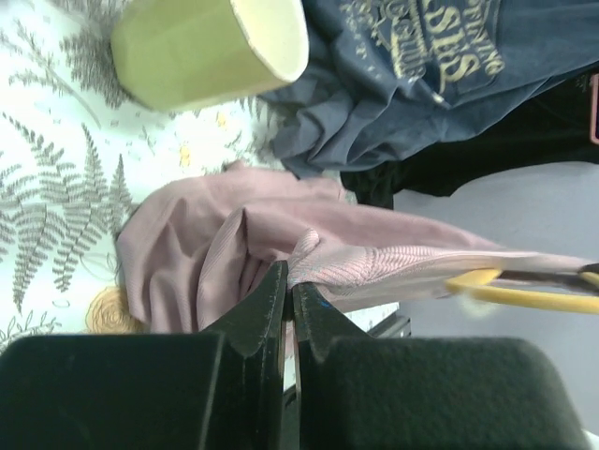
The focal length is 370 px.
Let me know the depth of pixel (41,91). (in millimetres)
Around 203mm.
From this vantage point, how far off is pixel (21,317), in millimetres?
Around 184mm.
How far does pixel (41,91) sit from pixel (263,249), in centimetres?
Around 15.6cm.
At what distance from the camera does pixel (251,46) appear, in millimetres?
Around 188mm.
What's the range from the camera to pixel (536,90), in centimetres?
Around 44.3cm.
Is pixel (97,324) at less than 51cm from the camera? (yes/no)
Yes.
